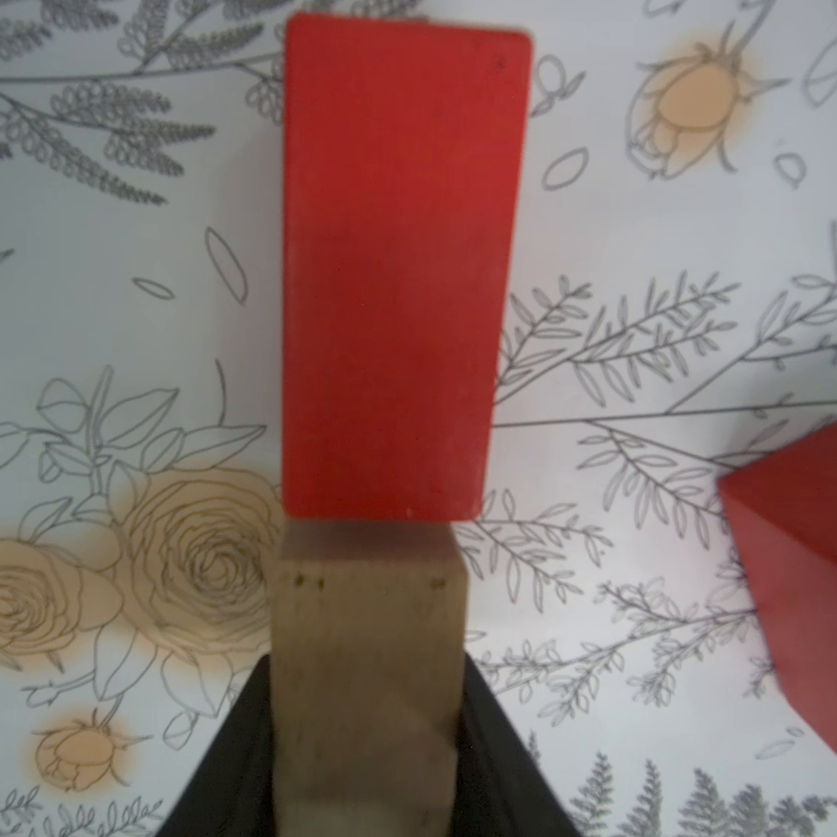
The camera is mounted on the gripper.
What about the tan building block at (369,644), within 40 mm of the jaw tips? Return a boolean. True
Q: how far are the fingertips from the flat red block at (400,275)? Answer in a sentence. Distance from the claw tips to the flat red block at (400,275) is estimated at 0.072 m.
